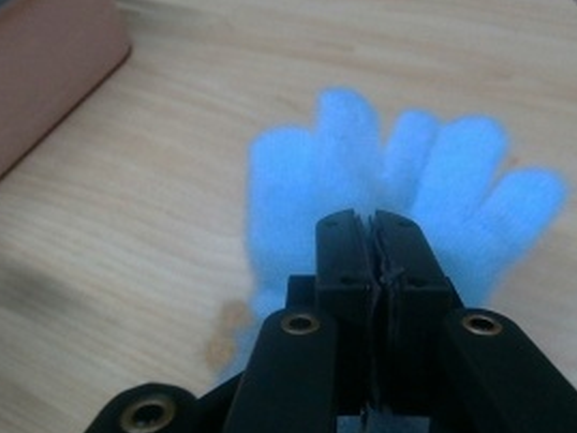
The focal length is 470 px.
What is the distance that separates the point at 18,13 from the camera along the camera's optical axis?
0.254 meters

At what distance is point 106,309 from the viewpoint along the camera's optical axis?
0.713 ft

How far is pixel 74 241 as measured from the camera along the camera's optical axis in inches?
9.64

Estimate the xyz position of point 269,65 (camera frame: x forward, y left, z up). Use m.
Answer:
(0.305, 0.012, 0.097)

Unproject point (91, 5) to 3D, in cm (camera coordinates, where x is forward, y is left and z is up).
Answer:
(29.2, 11.9, 12.8)

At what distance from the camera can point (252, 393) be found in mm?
55

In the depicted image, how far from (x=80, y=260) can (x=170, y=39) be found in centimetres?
18.2

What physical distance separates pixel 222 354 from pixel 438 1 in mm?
274

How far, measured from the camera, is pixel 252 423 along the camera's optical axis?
5.0cm

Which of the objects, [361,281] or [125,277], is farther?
[125,277]

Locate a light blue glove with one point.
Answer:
(440,157)

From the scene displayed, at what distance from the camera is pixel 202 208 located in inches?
9.56

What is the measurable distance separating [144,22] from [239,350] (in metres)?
0.275

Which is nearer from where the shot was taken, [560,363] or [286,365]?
[286,365]

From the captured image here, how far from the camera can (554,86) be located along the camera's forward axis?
252 millimetres

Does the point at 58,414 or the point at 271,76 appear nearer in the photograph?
the point at 58,414

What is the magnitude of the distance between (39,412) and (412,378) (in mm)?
177

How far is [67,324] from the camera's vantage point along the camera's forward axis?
21.6 centimetres
